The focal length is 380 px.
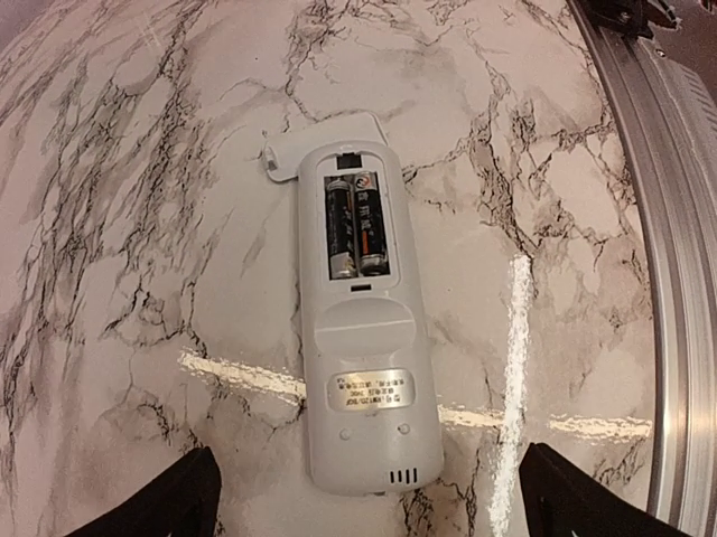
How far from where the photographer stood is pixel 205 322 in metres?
0.15

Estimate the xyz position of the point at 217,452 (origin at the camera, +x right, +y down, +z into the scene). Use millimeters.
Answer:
(-56, 67, 127)

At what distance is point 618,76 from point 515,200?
16.8 centimetres

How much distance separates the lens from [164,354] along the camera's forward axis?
0.464 feet

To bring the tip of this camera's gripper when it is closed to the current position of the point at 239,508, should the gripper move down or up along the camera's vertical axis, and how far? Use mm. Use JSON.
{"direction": "down", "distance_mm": 34}

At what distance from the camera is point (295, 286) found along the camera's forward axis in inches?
5.97

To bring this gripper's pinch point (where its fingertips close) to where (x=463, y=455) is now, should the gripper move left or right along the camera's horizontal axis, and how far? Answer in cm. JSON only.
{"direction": "right", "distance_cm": 3.5}

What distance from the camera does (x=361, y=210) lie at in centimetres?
14.1

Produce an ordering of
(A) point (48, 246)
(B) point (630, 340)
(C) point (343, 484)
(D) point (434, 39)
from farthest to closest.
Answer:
(D) point (434, 39), (A) point (48, 246), (B) point (630, 340), (C) point (343, 484)

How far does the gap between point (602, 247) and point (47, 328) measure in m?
0.28

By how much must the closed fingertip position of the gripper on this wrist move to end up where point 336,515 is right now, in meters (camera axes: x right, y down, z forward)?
(-0.011, 0.033, 0.025)

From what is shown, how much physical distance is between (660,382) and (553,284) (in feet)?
0.23

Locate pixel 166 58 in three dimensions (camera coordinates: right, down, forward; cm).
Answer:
(-14.7, -16.1, 22.2)

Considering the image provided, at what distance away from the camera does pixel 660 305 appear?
14.5cm

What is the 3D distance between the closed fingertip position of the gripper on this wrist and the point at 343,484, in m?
0.02

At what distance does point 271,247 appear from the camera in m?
0.16

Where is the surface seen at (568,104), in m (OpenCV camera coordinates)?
(0.125, -0.106, 0.194)

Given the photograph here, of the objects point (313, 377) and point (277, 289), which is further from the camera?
point (277, 289)

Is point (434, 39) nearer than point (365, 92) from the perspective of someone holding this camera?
No

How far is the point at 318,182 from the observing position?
0.15 meters

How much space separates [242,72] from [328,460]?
222mm

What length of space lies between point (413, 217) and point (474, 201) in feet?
0.10

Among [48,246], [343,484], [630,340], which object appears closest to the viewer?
[343,484]

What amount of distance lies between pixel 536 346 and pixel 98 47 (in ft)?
1.34

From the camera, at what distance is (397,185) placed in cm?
14.9

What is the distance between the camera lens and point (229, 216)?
0.17 meters
